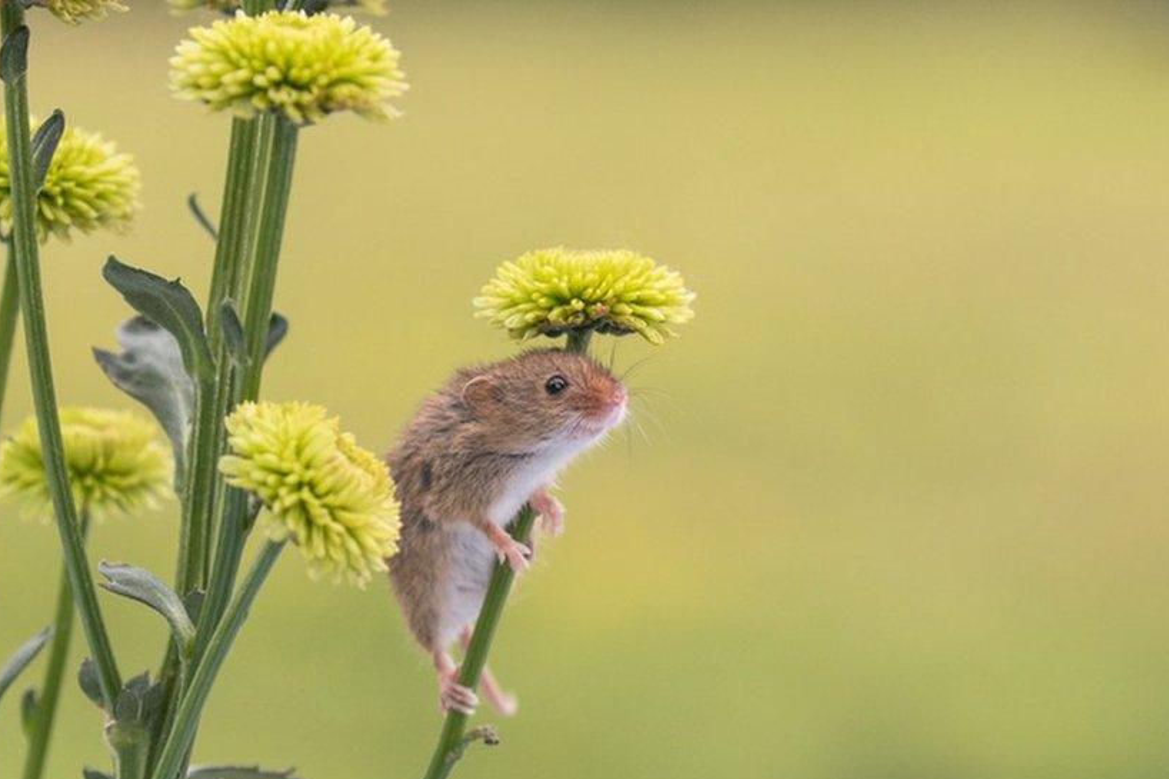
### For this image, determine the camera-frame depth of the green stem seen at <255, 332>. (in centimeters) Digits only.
32.8

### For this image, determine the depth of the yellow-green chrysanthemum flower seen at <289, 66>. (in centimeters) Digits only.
31.0

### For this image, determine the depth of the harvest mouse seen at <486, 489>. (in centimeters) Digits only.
38.2

